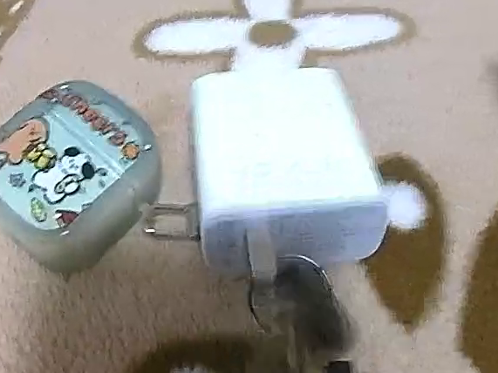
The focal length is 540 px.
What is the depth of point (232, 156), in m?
0.150
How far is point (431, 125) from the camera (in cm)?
19.8
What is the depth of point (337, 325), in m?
0.148
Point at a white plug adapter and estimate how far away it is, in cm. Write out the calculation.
Pixel: (286, 164)
Edges: (195, 176), (372, 161)
Size in the image = sqrt((372 - 195)**2 + (176 - 161)**2) = 178 px
True size ~ 5.0 cm
Depth = focal length * true size / size in the image = 540 * 5.0 / 178 = 15.2 cm
